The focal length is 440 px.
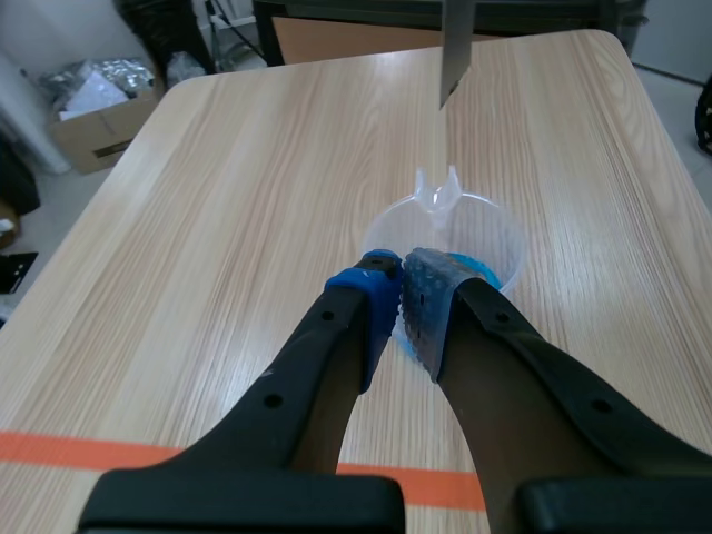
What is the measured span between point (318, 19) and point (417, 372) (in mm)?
810

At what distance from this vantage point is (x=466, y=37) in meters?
0.22

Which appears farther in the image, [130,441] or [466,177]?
[466,177]

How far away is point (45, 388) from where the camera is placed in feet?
1.13

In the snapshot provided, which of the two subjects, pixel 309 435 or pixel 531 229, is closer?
pixel 309 435

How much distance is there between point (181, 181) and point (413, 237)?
320mm

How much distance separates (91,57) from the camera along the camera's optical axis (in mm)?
1928

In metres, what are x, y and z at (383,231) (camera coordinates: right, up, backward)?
(0.015, 0.028, -0.287)

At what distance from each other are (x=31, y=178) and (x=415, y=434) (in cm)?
221.1

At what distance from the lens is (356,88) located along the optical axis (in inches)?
21.80

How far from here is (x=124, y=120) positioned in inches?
71.79

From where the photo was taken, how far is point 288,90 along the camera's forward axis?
58.2 centimetres

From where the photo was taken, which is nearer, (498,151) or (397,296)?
(397,296)

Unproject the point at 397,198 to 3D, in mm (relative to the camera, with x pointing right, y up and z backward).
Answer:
(36, 72, -412)

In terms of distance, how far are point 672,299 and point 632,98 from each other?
25.4cm

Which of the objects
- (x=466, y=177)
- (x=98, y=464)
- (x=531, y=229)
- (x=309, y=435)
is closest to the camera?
(x=309, y=435)

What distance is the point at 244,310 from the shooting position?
0.36m

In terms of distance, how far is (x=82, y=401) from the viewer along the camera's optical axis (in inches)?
13.01

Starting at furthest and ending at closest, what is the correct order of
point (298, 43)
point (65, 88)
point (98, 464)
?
point (65, 88) > point (298, 43) > point (98, 464)

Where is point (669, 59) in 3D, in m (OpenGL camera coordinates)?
(1.166, 0.813, -1.632)

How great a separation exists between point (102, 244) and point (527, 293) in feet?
1.34

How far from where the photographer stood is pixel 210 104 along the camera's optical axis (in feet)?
1.96

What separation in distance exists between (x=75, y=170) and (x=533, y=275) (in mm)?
2219
